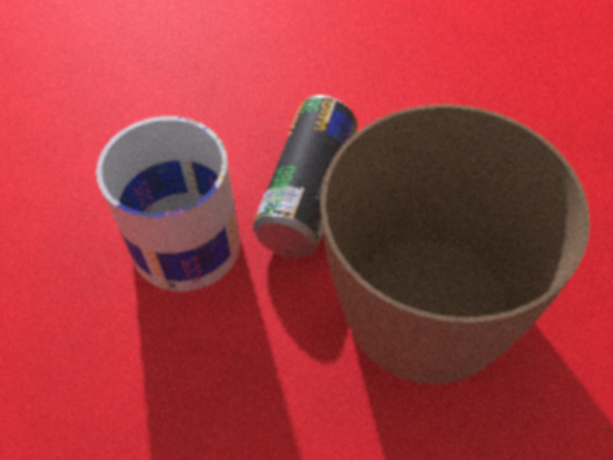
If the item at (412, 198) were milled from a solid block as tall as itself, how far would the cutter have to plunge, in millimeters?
Roughly 132 millimeters.
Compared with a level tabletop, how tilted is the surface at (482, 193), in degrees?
Roughly 81 degrees.
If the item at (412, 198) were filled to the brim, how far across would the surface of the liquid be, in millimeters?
Roughly 159 millimeters.
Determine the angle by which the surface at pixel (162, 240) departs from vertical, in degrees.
Roughly 1 degree.
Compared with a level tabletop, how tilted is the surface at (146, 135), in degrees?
Roughly 90 degrees.
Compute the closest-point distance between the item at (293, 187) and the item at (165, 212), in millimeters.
Roughly 12 millimeters.
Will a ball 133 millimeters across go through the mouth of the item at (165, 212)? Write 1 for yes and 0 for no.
0
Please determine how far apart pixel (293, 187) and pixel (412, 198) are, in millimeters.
Roughly 92 millimeters.
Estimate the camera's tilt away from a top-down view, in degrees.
Roughly 35 degrees.
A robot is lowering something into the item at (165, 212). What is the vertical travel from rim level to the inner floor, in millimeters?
Roughly 92 millimeters.
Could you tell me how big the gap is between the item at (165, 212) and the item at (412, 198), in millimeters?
Roughly 77 millimeters.
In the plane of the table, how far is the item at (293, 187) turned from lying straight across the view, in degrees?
Roughly 74 degrees.
